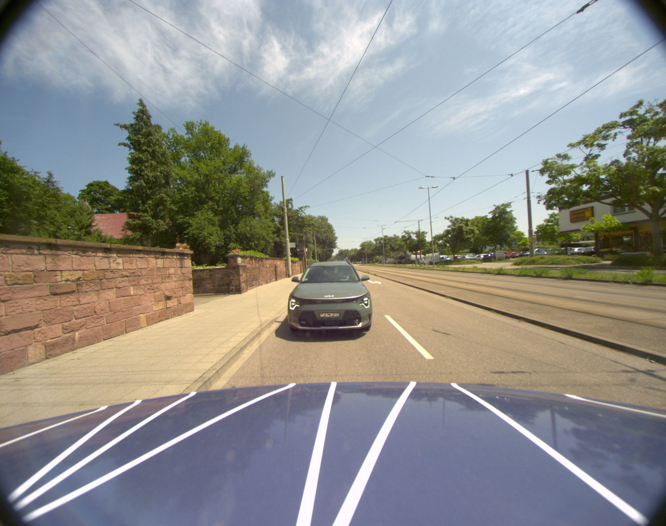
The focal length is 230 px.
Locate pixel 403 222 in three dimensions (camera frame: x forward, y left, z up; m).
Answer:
(25.05, -7.43, 4.67)

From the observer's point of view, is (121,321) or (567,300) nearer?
(121,321)

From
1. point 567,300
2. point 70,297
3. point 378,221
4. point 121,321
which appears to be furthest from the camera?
point 378,221

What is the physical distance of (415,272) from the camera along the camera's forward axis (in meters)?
25.6

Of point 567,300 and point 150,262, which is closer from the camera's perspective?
point 150,262

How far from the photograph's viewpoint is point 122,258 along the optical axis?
519 cm

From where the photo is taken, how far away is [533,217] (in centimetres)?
2572

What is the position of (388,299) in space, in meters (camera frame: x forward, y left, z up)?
(9.95, -2.29, -1.44)

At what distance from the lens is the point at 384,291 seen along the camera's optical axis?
12.9m

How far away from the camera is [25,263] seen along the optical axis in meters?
3.56

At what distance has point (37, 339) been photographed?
364cm

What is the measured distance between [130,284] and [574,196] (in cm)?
2819

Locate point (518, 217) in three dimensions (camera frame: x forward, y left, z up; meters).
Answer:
(37.34, -29.37, 7.60)

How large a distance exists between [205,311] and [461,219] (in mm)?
44996

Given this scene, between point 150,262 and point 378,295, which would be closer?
point 150,262

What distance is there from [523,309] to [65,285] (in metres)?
10.7

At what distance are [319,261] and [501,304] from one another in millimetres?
64257

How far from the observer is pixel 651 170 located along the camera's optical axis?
634 inches

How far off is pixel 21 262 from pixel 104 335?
74.2 inches

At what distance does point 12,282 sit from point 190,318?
4094 mm

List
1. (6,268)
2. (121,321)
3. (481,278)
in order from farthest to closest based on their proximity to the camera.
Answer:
(481,278)
(121,321)
(6,268)

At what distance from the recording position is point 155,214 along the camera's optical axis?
13442 mm

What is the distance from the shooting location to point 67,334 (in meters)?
4.03
